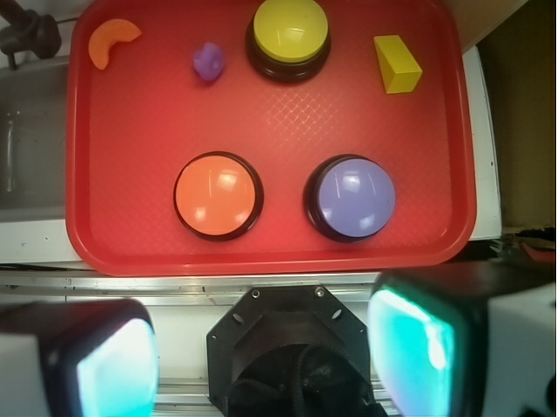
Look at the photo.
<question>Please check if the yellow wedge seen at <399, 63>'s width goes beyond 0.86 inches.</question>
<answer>Yep.</answer>
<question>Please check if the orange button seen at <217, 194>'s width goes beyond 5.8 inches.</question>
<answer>Nope.</answer>
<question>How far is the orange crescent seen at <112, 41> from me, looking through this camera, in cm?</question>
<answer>About 28.1 centimetres.</answer>
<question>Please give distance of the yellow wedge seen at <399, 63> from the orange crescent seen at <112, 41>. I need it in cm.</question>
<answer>About 29.1 centimetres.</answer>
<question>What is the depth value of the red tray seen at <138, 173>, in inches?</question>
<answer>About 11.1 inches.</answer>
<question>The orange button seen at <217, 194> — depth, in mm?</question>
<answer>About 249 millimetres.</answer>
